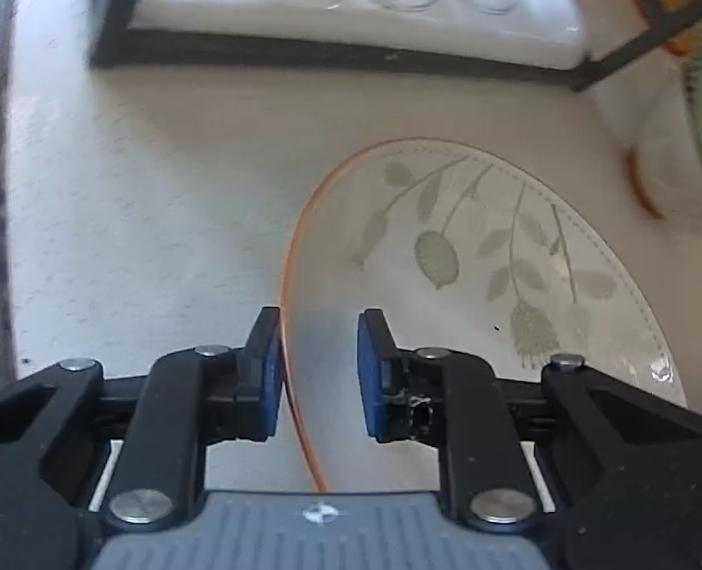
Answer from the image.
- The surface at <597, 192> vs the surface at <16, 486>: how much deeper into the scene is the first in centimetres? Digits only.
= 27.6
- How far back from the surface at <8, 448> is the surface at <224, 421> along the optical axis in centimetres? Digits only.
= 3.4
- Could you figure out which of the surface at <408, 302> and the surface at <372, 110> is farther away?
= surface at <372, 110>
- What's the camera depth reading for the surface at <443, 179> in centimetres? Digits only.
= 21.7
- In three-dimensional space, how far apart are the surface at <408, 302> and the surface at <372, 110> in centimetres? Digits only.
= 9.4
- Straight-line distance, the surface at <16, 486> to the surface at <443, 179> in centimetres? Digits only.
= 18.3
